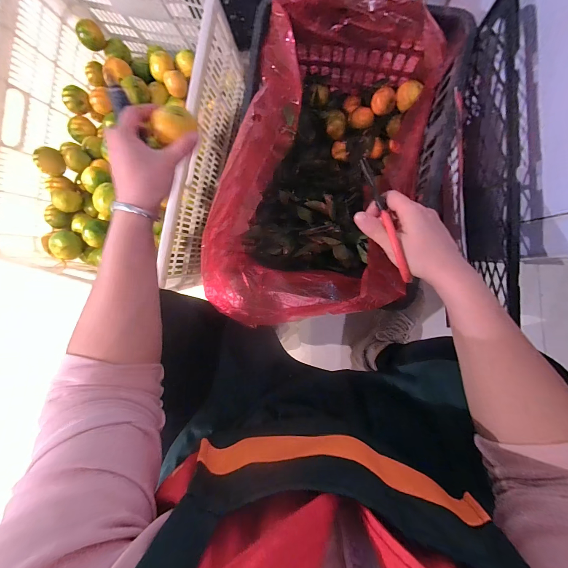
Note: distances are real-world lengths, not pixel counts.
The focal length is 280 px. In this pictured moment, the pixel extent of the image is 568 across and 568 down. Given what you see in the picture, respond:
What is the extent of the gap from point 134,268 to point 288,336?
21.25 inches

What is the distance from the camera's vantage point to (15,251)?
63.0 cm

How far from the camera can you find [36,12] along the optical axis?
1.824ft

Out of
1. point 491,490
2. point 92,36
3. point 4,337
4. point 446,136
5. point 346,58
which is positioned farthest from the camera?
point 4,337

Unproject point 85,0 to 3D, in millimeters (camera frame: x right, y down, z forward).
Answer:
(-414, -591, 581)

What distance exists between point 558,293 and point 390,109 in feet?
2.099

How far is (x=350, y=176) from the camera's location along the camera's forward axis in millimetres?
667

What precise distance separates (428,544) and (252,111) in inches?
21.55

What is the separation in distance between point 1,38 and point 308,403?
0.855 m

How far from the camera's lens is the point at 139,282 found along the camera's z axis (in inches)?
12.39

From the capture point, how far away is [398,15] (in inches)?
16.89

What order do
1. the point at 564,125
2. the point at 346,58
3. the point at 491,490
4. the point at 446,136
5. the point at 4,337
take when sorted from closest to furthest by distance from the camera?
the point at 491,490 → the point at 564,125 → the point at 446,136 → the point at 346,58 → the point at 4,337

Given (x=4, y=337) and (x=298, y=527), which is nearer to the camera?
(x=298, y=527)

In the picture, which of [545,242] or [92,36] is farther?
[92,36]

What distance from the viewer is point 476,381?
11.21 inches

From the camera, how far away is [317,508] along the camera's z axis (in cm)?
17.9

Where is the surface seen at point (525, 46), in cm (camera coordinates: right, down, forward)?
(35.5, -34.8, 41.0)

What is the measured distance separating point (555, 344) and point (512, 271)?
21.83 inches

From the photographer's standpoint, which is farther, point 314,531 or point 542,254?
point 542,254

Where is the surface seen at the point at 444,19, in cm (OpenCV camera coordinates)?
(27.0, -44.4, 46.9)

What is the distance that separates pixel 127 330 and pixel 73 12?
2.535 feet

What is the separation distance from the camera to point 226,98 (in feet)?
2.060

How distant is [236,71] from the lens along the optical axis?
62.7cm
